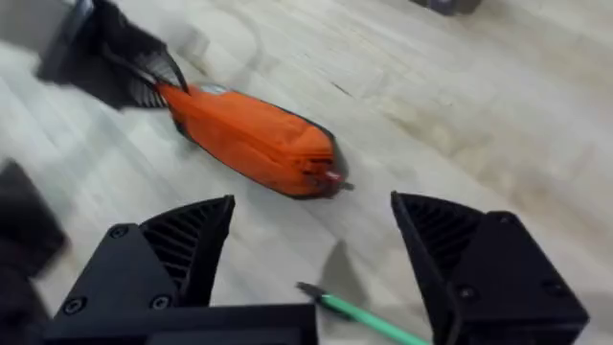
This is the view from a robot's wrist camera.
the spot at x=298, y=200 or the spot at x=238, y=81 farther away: spot at x=238, y=81
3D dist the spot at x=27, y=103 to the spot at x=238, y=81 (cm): 39.0
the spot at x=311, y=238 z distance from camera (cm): 38.3
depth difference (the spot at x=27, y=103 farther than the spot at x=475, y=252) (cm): 46.1
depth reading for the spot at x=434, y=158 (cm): 36.8
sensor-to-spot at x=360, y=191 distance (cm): 38.2
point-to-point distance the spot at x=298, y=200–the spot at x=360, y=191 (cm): 7.2
